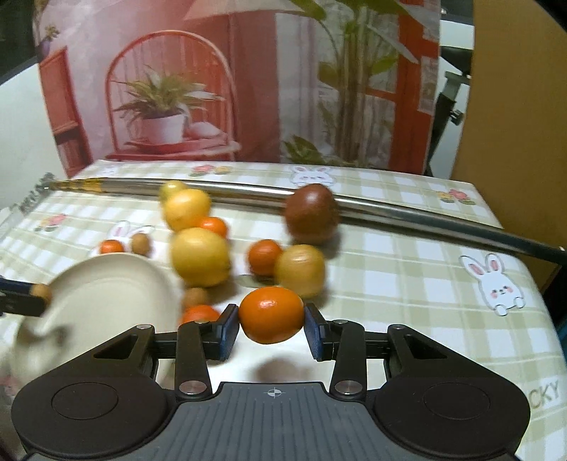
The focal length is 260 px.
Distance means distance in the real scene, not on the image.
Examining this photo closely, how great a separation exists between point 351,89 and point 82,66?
30.83 inches

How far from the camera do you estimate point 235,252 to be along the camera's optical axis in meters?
0.289

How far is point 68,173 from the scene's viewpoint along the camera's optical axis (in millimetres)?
767

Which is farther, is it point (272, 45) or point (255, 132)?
point (255, 132)

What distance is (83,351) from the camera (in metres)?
0.187

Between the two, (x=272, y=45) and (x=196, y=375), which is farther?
(x=272, y=45)

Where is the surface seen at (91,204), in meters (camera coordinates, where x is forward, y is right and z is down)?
(0.399, -0.331, -0.079)

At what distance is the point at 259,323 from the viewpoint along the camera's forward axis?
0.423ft

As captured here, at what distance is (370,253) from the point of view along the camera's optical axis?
0.275 m

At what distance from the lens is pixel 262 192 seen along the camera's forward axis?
33.2 cm

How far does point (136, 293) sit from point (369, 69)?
62.0 cm

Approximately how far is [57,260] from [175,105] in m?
0.507

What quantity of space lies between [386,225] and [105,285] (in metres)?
0.336

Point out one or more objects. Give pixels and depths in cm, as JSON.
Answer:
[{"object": "tangerine", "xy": [271, 315], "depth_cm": 12.9}]

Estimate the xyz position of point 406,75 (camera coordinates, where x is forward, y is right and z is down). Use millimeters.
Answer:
(459, 310, -398)

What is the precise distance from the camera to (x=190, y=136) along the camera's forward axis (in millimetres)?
660

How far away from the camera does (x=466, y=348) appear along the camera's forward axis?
0.175m

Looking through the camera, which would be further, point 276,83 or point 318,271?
point 276,83
